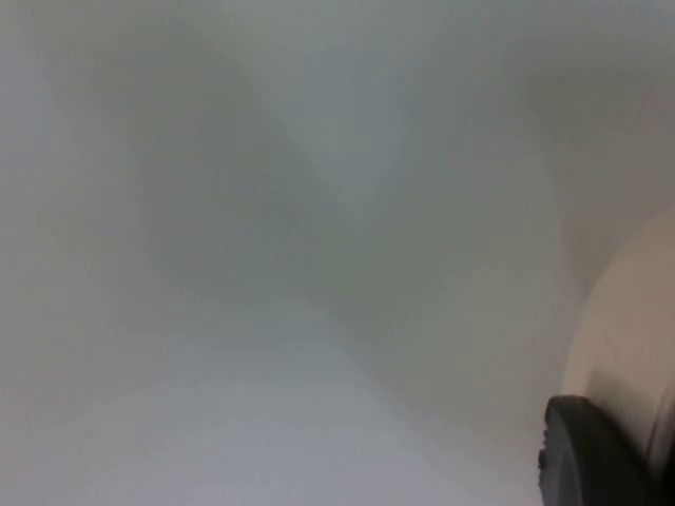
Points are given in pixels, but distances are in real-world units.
Input: What is the direct line distance between the spot at (x=132, y=152) and the spot at (x=56, y=133)? No need to be exact.
Output: approx. 1 in
Input: What is the direct line distance between the spot at (x=7, y=474) and the spot at (x=603, y=478)? No need to be exact.
Output: approx. 8 in
Input: What is the direct line distance between the spot at (x=59, y=323) and the spot at (x=239, y=198)? No need to be exact.
Output: approx. 3 in
Input: Depth of the spot at (x=56, y=133) from the viewer? No need to be exact.
Output: approx. 8 in
